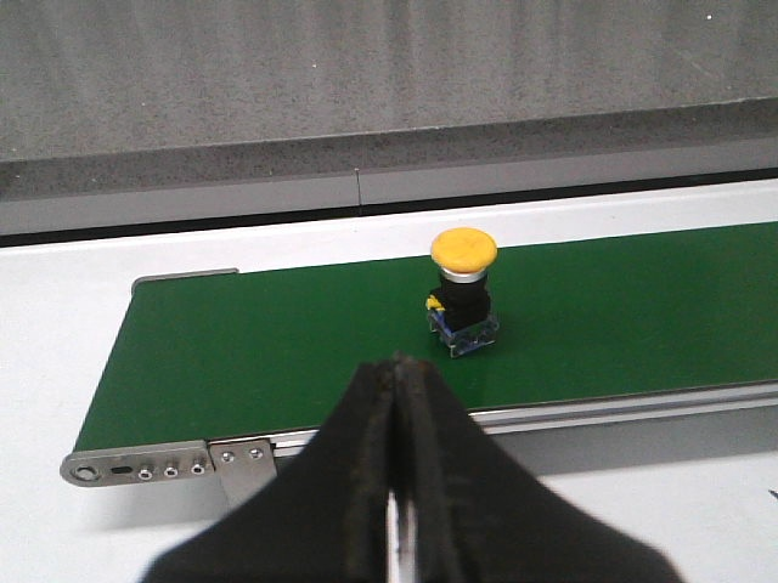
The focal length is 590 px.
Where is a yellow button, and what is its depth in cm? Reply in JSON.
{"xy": [463, 249], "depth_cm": 34.8}
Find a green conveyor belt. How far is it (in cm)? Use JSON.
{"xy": [247, 352], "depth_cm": 38.7}
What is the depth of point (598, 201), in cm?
66.1
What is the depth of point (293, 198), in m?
0.625
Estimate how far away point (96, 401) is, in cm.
36.0
